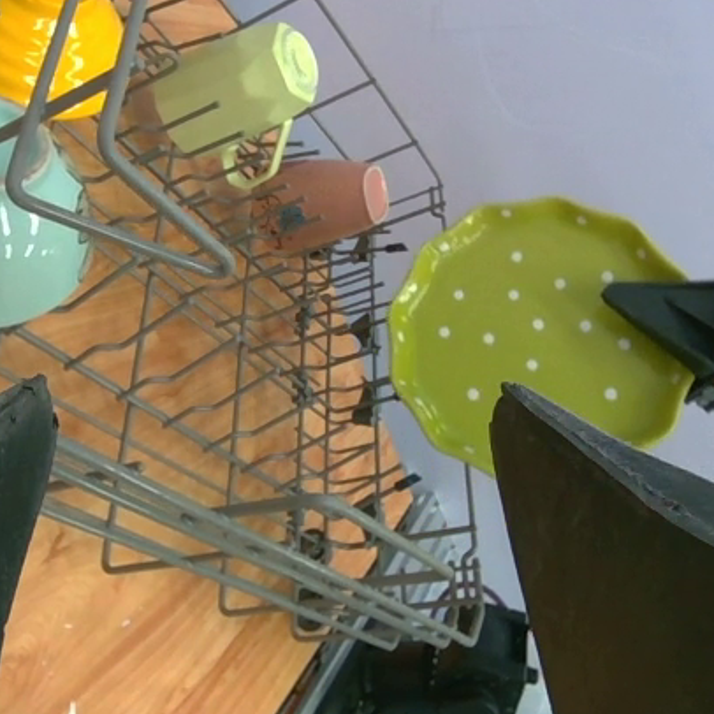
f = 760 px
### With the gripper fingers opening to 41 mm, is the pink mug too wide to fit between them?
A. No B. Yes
B

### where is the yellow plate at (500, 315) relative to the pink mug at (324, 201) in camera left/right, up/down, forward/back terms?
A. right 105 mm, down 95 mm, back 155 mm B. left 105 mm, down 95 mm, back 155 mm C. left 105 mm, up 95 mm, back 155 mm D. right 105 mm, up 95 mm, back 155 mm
A

